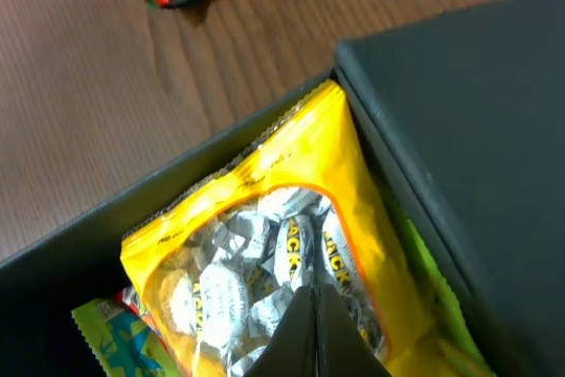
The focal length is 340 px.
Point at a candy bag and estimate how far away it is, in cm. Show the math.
Location: (277, 226)
Endpoints: (151, 311), (387, 217)
Size in the image = sqrt((387 - 151)**2 + (311 - 217)**2) = 254 px
True size ~ 9.2 cm
Depth = focal length * true size / size in the image = 340 * 9.2 / 254 = 12.3 cm
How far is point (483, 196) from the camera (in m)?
0.100
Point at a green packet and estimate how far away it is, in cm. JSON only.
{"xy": [123, 344], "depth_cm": 15.5}
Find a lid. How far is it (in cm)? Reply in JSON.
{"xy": [500, 88], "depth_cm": 11.6}
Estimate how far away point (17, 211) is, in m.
0.211
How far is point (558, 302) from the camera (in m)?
0.096
